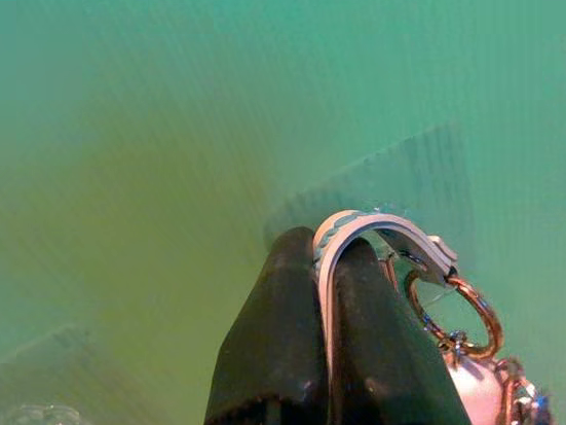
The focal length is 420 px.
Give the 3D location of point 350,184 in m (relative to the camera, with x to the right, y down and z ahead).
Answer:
(0.015, -0.006, 0.095)

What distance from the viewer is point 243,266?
0.319 feet

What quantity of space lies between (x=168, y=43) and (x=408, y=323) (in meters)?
0.07

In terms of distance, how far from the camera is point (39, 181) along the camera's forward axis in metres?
0.09

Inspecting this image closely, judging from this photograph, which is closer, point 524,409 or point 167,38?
point 167,38

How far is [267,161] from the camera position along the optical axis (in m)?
0.09

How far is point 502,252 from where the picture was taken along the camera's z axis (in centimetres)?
11.8

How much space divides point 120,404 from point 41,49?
0.297ft

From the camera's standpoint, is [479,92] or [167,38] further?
[479,92]

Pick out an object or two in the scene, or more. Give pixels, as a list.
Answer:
- copper ring (459, 313)

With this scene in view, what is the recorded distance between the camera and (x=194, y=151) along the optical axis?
9.0 centimetres

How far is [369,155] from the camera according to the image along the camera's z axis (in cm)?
9.5

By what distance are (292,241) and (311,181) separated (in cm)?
1.4

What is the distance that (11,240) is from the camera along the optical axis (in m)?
0.09

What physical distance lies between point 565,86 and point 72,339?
0.14 meters

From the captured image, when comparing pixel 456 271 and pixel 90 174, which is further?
pixel 456 271

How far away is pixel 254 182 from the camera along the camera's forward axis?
0.09 m

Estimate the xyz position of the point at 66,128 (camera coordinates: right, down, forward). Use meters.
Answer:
(-0.042, -0.016, 0.081)
